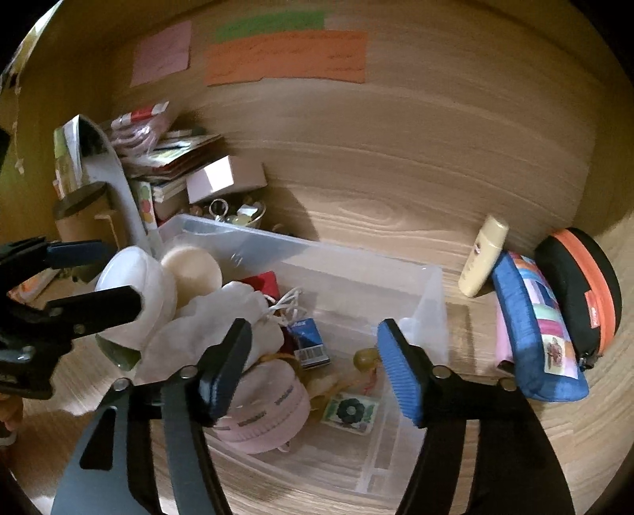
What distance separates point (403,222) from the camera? 28.3 centimeters
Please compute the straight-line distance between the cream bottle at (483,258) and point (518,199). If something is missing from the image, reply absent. 9.5 centimeters
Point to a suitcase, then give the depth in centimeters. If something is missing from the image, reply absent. absent
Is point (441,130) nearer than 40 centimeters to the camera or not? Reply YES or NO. YES
